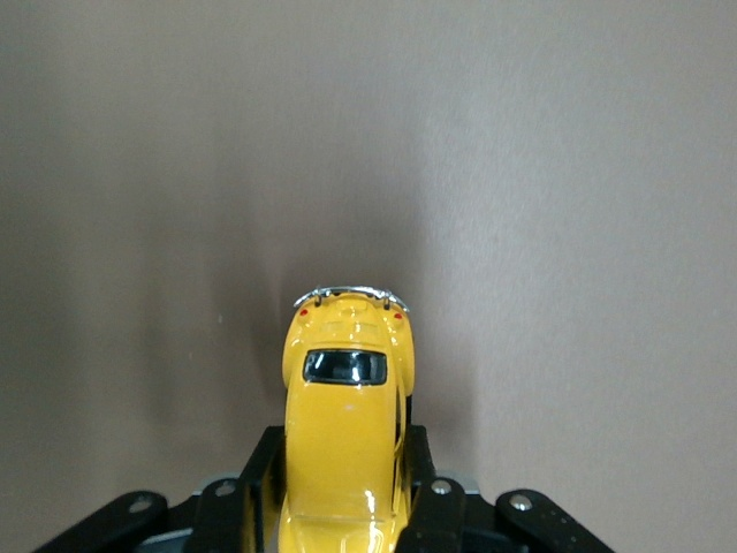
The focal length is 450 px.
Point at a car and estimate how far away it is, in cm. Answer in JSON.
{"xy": [349, 348], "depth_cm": 13.6}
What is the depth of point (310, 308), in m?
0.145
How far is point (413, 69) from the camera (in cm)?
15.5
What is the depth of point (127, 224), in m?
0.163
